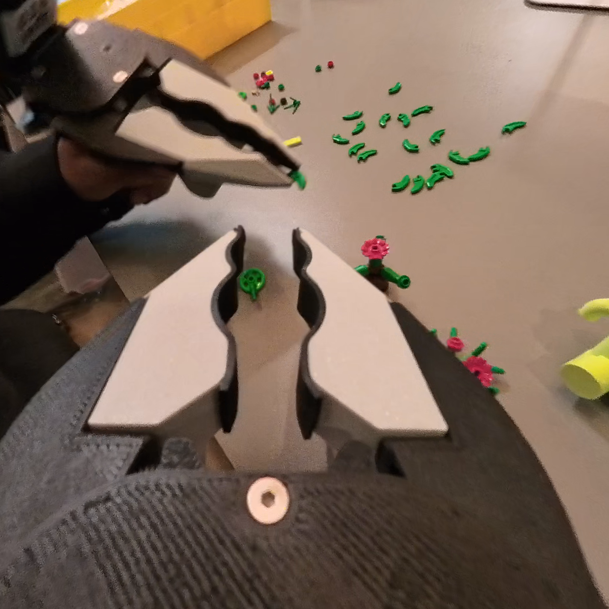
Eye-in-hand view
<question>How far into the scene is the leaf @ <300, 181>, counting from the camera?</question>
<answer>20.2 centimetres</answer>
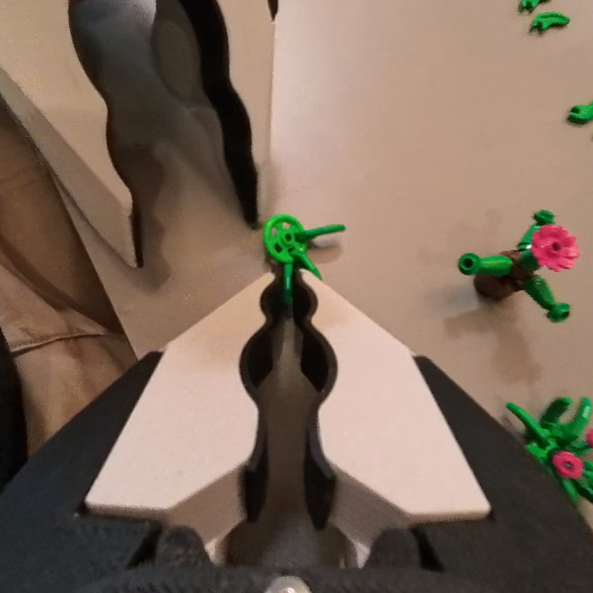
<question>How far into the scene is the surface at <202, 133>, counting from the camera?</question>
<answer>17.6 centimetres</answer>
